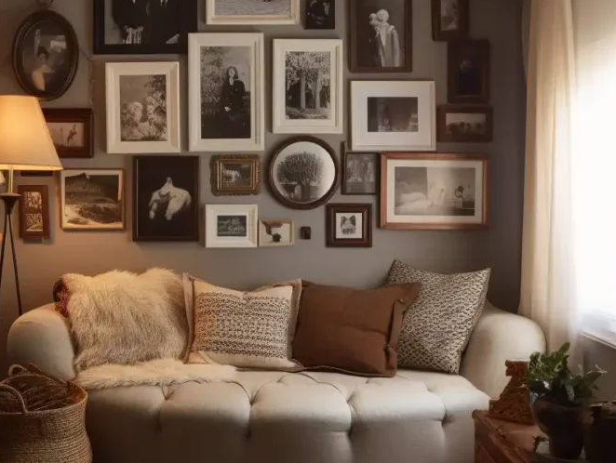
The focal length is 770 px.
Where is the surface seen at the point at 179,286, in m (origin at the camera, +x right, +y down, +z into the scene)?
(-0.64, 0.27, 3.76)

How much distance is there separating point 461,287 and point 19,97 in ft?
7.29

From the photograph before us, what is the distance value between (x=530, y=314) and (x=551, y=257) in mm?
346

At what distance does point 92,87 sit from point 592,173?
2.47m

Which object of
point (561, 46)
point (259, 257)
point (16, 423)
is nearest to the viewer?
point (16, 423)

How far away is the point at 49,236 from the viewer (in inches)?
156

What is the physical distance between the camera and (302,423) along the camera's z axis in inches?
118

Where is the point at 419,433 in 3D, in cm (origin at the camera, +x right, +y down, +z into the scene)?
(44, 80, 310)

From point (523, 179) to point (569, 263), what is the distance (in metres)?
0.89

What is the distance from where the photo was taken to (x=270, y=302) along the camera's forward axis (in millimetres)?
3630

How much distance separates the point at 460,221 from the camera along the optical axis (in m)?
4.08

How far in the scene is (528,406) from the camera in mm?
2556

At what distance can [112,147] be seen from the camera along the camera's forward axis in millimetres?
3949

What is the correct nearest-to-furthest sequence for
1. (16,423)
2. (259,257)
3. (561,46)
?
(16,423) < (561,46) < (259,257)

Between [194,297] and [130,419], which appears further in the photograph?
[194,297]

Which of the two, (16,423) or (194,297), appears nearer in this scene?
(16,423)

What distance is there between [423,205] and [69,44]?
2.04m

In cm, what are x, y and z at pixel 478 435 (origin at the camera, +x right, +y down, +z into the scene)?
(57, 68, 262)

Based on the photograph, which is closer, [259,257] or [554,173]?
[554,173]

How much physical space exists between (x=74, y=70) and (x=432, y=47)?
1.88m

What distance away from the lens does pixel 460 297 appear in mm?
3643

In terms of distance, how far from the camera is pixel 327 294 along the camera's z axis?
12.3 ft

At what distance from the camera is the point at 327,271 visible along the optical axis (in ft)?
13.3
